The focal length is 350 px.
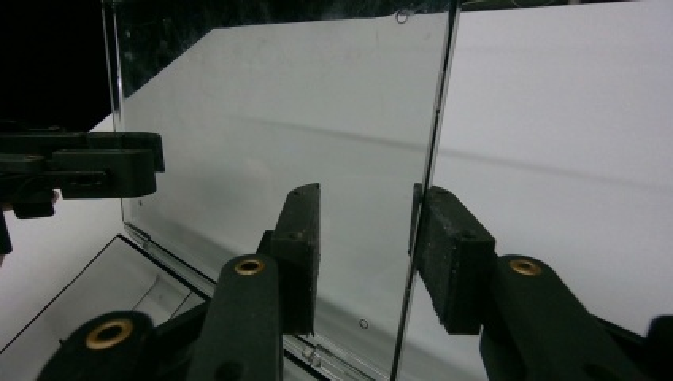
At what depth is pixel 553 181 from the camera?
7.28 inches

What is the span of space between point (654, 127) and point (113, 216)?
15.29 inches

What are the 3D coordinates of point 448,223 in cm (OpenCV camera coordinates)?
(2.5, 0.7, 7.7)

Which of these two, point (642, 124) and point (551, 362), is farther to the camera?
point (642, 124)

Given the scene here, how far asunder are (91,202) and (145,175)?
0.212 m

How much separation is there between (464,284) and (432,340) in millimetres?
96

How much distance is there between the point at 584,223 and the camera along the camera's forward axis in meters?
0.166

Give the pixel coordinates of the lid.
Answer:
[278,119]

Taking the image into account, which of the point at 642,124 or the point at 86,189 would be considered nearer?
the point at 86,189

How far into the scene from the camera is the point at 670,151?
0.574 ft

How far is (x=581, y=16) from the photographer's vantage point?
268 mm

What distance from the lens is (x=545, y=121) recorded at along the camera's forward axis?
21.3 centimetres

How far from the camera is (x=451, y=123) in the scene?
23.9 cm

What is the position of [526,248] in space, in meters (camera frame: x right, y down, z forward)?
(0.093, 0.028, 0.167)

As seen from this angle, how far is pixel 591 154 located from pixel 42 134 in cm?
30.2

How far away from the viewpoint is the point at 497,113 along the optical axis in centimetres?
23.0

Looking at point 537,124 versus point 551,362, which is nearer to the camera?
point 551,362

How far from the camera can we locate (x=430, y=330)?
0.516 ft
